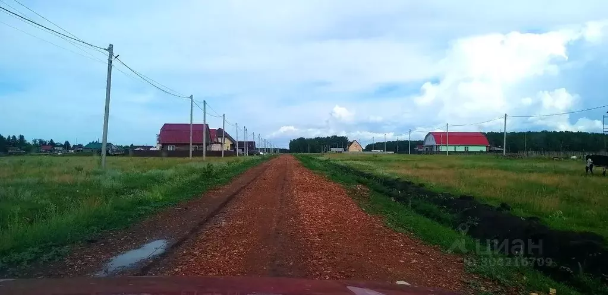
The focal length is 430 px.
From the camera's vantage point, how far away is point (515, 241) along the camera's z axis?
27.5ft

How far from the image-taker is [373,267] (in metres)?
6.50

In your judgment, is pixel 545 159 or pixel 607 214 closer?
pixel 607 214

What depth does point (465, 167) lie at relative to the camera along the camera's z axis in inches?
1353

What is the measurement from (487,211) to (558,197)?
3915mm

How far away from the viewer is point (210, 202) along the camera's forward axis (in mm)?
14297

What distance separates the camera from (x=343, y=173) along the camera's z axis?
105 ft

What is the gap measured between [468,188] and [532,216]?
278 inches

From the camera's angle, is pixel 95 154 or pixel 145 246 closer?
pixel 145 246

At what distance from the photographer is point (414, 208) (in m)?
13.3

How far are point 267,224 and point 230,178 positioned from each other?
52.1 feet

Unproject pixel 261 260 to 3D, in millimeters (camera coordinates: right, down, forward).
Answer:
(-671, 1781, 6676)

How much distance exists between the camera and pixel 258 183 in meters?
22.0

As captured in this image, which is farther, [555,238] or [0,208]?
[0,208]

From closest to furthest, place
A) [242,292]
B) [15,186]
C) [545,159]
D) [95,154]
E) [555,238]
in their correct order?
[242,292] < [555,238] < [15,186] < [545,159] < [95,154]

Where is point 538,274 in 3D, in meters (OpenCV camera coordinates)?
(3.67, 1.99, 6.65)

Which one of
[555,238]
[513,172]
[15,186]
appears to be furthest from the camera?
[513,172]

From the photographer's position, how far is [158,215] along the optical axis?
11.6m

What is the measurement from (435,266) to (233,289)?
13.2 feet

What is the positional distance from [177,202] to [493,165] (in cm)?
3075

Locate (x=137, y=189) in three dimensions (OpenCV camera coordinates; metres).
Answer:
(-6.65, 1.66, 17.00)

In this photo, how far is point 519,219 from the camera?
9.48 metres

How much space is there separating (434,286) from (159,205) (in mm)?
9816
